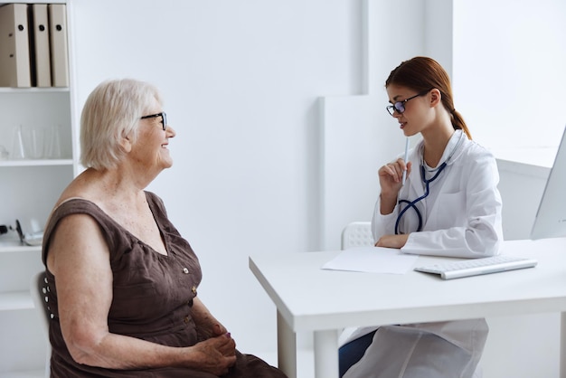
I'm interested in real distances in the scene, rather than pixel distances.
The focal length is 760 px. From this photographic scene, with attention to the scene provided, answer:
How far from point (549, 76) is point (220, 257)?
1.77 metres

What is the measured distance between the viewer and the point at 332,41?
12.2 feet

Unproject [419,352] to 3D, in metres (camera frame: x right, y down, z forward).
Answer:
(0.37, 0.44, 2.06)

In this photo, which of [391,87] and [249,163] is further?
[249,163]

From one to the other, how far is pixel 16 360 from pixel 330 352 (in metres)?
2.31

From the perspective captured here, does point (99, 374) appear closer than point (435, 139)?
Yes

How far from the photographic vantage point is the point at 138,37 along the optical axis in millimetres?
3514

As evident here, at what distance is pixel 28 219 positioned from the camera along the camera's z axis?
11.3ft

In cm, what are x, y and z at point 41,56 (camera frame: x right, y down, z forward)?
(-101, -55, 316)

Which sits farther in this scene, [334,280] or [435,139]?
[435,139]

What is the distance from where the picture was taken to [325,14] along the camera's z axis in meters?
3.71

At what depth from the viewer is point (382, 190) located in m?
2.41

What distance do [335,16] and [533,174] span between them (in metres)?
1.29

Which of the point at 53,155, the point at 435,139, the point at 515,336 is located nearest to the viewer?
the point at 435,139

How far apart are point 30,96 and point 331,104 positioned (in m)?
1.40

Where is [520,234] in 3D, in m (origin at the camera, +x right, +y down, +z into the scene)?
(0.98, 0.19, 3.14)

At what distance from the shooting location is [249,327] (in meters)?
3.79

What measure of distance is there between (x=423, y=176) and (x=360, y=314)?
2.75 ft

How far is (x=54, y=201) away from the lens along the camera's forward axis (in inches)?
138

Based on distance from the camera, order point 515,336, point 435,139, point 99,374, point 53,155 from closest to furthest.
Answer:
point 99,374
point 435,139
point 515,336
point 53,155

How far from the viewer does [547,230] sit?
1.95 meters

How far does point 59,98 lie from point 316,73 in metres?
1.22

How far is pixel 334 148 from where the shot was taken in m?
3.72
